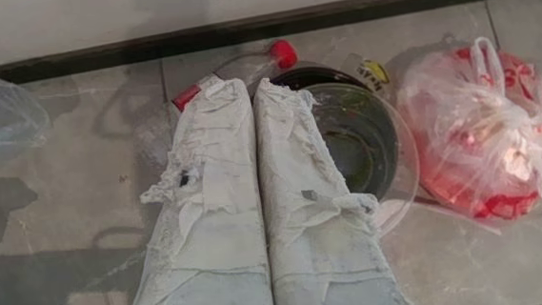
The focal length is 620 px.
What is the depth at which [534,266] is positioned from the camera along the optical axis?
2.350 ft

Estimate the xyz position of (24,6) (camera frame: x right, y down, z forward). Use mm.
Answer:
(-244, -144, 582)

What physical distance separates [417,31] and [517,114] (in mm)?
186

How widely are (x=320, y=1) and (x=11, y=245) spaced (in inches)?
18.03

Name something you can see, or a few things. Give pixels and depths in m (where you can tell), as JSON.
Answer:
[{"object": "round clear-lidded container", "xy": [361, 140]}, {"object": "pink-red plastic bag", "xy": [499, 140], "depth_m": 0.641}]

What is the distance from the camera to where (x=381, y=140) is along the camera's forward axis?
2.192ft

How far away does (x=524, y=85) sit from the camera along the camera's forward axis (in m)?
0.671

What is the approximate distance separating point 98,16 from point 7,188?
236 millimetres

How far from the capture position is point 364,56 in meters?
0.768

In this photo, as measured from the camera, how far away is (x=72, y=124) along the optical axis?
2.378ft

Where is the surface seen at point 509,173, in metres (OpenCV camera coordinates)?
(0.235, 0.021, 0.651)

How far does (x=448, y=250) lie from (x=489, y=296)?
6.4 centimetres

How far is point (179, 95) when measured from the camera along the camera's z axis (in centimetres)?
72.6

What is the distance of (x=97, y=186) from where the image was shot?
2.329ft

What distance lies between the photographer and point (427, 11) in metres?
0.784
